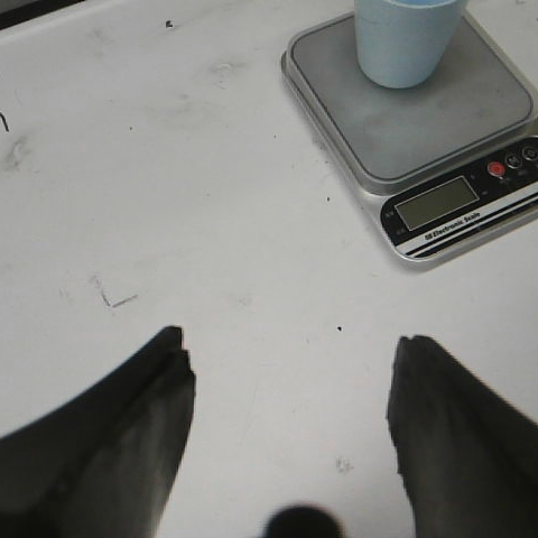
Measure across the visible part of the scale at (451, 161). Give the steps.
True span ≈ 14.8 cm
Edge pixels: (343, 171), (515, 67)
Span in pixels = √((515 − 343)² + (171 − 67)²) = 201 px
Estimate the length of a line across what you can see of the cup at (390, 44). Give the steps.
True span ≈ 5.9 cm
Edge pixels: (356, 44), (447, 44)
Span in pixels = 447 − 356 = 91 px
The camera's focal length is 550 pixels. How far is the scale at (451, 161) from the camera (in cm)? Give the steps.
Depth = focal length × true span / span in pixels = 550 × 14.8 / 201 = 40.5 cm
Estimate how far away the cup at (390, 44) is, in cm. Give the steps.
Depth = focal length × true span / span in pixels = 550 × 5.9 / 91 = 35.7 cm
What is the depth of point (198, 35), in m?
0.467
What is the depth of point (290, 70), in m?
0.410
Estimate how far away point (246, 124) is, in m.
0.426
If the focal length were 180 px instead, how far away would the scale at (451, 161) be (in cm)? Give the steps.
Depth = focal length × true span / span in pixels = 180 × 14.8 / 201 = 13.3 cm
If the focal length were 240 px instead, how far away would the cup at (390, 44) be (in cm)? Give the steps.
Depth = focal length × true span / span in pixels = 240 × 5.9 / 91 = 15.6 cm
